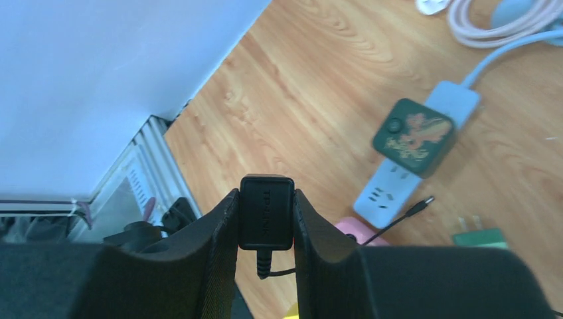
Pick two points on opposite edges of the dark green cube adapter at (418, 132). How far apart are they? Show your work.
Physical size: about 5.6 cm
Edges: (398, 164), (433, 110)
Size in pixels = sqrt((433 - 398)^2 + (164 - 110)^2) = 64 px
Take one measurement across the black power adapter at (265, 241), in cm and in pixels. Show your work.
Physical size: about 4.9 cm
Edges: (264, 278), (267, 175)
Size in pixels = sqrt((267 - 264)^2 + (278 - 175)^2) = 103 px
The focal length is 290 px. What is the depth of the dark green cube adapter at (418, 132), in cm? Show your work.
Depth = focal length * physical size / size in pixels = 290 * 5.6 / 64 = 25.4 cm
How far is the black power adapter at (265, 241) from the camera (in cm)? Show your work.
Depth = focal length * physical size / size in pixels = 290 * 4.9 / 103 = 13.8 cm
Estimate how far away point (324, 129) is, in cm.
39.9
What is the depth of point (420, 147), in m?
0.251
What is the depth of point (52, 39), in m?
0.416
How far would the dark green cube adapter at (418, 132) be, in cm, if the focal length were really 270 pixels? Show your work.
Depth = focal length * physical size / size in pixels = 270 * 5.6 / 64 = 23.6 cm
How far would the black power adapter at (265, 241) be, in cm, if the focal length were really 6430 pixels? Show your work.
Depth = focal length * physical size / size in pixels = 6430 * 4.9 / 103 = 305.9 cm
